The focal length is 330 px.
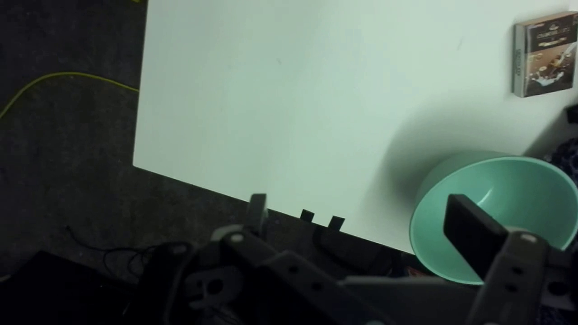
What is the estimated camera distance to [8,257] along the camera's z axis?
6.028 ft

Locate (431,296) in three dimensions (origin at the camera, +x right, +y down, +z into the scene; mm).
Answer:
(38, 36, 90)

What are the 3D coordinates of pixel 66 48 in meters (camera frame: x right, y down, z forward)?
(-0.870, -0.449, 1.288)

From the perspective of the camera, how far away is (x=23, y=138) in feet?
4.879

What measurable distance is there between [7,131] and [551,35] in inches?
75.08

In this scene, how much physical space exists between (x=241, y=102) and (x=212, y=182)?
130 mm

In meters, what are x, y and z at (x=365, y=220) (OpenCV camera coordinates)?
(0.107, 0.081, 0.474)

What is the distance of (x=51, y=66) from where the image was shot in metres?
1.327

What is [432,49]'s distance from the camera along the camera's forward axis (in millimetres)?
359

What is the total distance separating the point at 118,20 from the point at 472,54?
126.1 cm

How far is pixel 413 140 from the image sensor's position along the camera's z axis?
409 millimetres

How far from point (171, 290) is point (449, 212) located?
12.7 centimetres

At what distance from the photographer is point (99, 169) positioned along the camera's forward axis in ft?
4.971

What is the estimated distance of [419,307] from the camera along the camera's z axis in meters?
0.086

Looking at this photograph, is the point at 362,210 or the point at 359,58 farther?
the point at 362,210

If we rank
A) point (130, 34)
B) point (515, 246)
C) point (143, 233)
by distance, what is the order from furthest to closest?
point (143, 233) > point (130, 34) > point (515, 246)

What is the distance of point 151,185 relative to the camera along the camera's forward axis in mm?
1524

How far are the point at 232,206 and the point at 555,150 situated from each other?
1.281 m

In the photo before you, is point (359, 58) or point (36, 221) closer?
point (359, 58)

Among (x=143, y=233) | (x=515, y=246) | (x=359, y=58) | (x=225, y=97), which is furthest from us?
(x=143, y=233)

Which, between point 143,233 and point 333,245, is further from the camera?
point 143,233

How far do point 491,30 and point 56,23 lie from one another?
1472mm

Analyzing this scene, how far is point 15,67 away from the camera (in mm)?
1347
